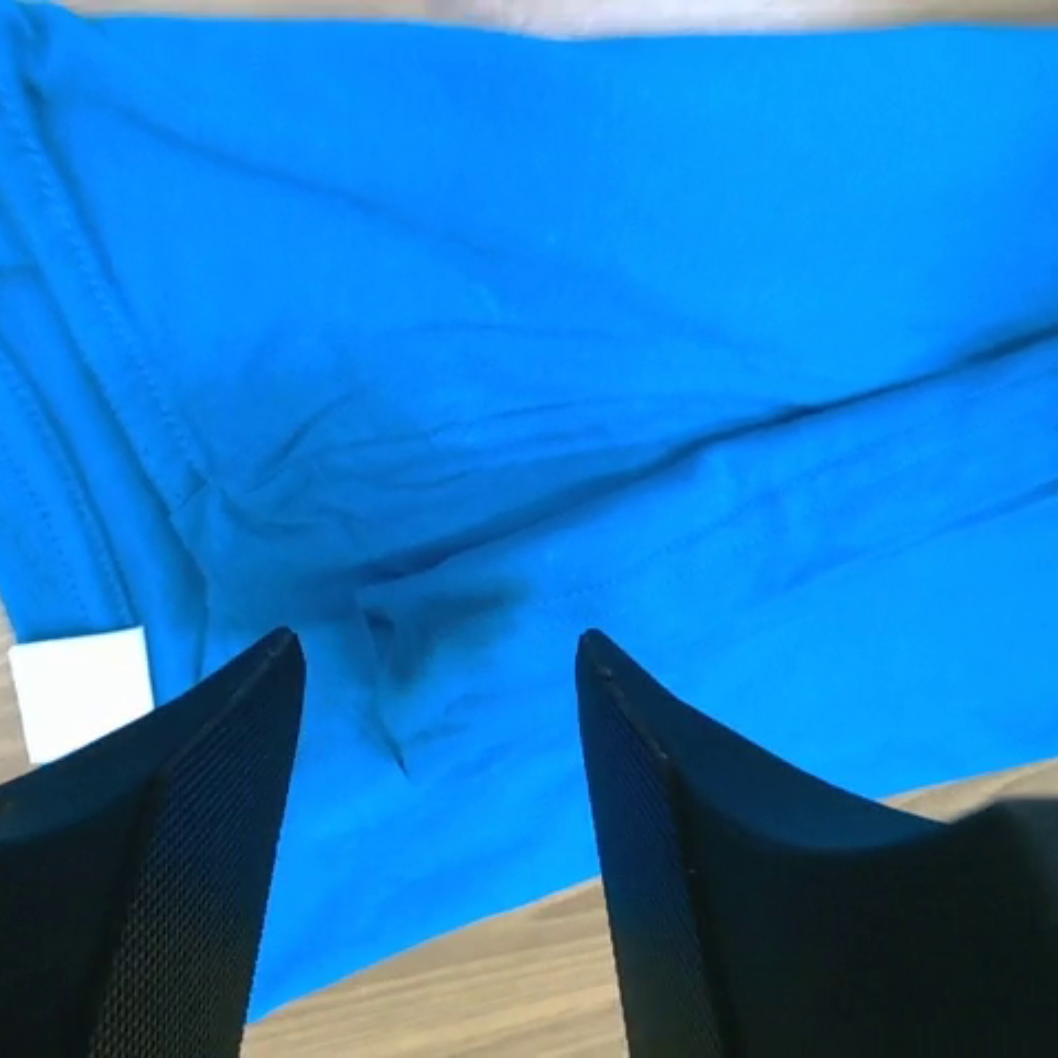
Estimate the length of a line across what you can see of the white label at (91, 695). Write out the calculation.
True size ≈ 2.5 cm
Opposite edges: (18, 705), (151, 687)
Size in the image = sqrt((151 - 18)^2 + (705 - 687)^2) = 134 px
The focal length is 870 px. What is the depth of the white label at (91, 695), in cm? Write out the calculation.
Depth = focal length * true size / size in the image = 870 * 2.5 / 134 = 16.2 cm
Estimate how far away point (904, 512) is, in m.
0.193
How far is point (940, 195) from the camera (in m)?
0.163
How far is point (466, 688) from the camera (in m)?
0.176
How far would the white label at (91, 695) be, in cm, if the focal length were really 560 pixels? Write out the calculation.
Depth = focal length * true size / size in the image = 560 * 2.5 / 134 = 10.4 cm
